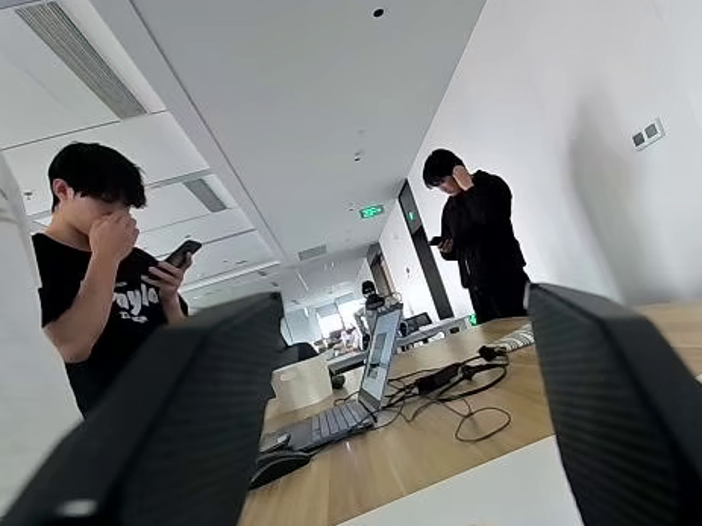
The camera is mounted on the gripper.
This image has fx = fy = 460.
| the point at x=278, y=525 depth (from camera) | 0.615 m |
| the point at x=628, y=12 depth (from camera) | 1.623 m |
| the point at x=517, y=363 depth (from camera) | 1.094 m |
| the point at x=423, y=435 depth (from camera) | 0.774 m |
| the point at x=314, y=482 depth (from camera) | 0.719 m |
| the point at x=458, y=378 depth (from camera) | 1.123 m |
